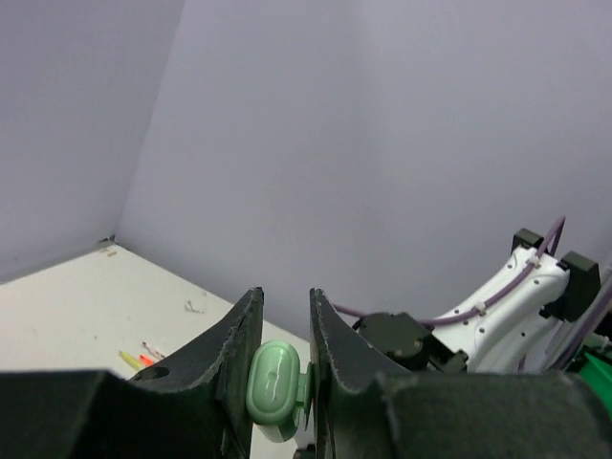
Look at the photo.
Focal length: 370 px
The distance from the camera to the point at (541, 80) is 68.9 cm.
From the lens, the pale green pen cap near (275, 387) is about 10.3 cm away.
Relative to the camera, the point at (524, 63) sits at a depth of 68.9 cm.
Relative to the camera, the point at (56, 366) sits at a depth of 51.2 cm.
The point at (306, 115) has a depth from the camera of 79.1 cm.
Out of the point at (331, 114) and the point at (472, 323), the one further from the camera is the point at (331, 114).
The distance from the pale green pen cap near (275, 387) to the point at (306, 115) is 74.8 cm.
